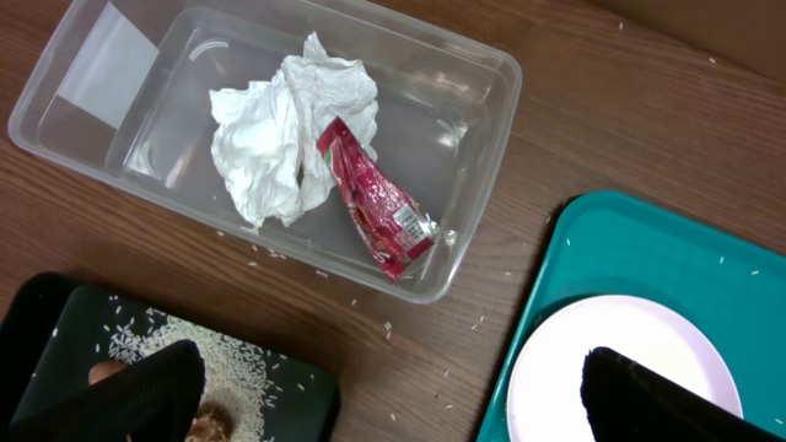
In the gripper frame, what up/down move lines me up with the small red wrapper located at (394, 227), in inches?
Down by 3.3 in.
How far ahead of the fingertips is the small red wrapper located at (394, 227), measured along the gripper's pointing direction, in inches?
9.3 in.
